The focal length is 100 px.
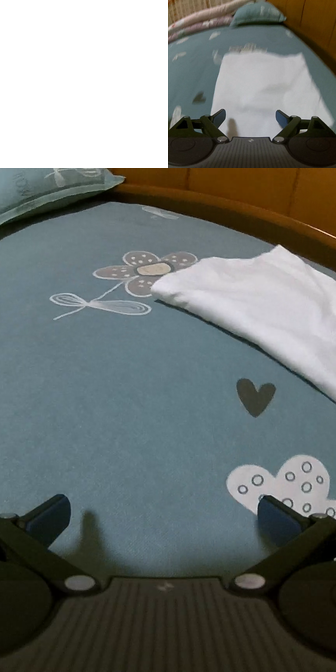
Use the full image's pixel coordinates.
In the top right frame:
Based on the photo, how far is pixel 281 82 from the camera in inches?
8.21

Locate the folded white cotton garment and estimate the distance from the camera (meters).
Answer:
(260, 88), 0.202 meters

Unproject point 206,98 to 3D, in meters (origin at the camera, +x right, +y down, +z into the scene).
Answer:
(-0.113, 0.034, 0.220)

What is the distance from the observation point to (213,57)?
1.168 feet

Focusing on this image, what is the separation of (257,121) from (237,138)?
0.340 ft

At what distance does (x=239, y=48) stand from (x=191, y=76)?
8.71 inches

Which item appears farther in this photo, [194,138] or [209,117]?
[209,117]

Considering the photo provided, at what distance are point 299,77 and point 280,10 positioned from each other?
784mm

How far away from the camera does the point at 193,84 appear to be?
0.26 metres

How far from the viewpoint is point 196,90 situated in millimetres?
239

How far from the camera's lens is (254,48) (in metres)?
0.39

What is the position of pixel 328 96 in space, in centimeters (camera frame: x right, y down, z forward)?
(21.1, 3.0, 20.4)

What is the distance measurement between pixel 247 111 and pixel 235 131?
42 mm

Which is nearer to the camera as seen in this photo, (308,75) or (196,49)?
(308,75)

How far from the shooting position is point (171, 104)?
0.21 meters

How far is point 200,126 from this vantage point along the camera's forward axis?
0.08 meters

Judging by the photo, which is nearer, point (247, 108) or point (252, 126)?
point (252, 126)

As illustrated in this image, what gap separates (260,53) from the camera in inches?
12.01
